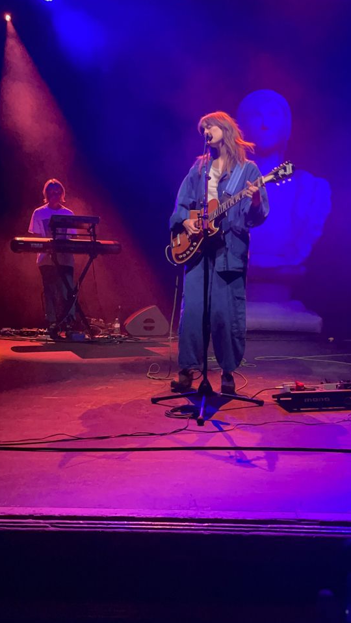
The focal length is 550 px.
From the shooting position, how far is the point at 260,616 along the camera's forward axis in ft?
5.32

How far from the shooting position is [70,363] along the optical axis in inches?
213

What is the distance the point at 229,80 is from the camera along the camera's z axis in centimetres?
832

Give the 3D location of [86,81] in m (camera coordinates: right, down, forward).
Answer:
(-1.36, -3.54, 8.49)

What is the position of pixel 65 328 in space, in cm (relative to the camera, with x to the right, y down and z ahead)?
(-156, 24, 784)

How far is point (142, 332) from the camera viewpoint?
26.3 feet

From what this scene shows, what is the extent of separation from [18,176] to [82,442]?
21.9 ft

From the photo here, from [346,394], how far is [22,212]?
6.49m

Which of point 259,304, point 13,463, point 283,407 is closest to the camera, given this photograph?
point 13,463

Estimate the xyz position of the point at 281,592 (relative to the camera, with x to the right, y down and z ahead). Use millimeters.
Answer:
(319, 849, 1649)

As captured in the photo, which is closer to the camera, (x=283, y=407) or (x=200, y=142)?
(x=283, y=407)

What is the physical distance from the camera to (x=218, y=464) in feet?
7.90

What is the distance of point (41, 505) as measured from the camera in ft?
6.33

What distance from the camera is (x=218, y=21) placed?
8148 mm

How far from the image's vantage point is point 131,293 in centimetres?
885

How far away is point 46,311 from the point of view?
7.80 m

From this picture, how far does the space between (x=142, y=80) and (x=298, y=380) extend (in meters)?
5.89

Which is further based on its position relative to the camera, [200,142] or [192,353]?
[200,142]

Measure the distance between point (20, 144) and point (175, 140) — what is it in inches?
94.6

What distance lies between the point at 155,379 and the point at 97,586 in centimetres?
292

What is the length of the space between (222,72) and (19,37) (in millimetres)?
3116

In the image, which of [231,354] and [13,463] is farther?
[231,354]

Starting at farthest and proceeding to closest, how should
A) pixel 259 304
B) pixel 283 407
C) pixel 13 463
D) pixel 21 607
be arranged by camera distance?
pixel 259 304 → pixel 283 407 → pixel 13 463 → pixel 21 607
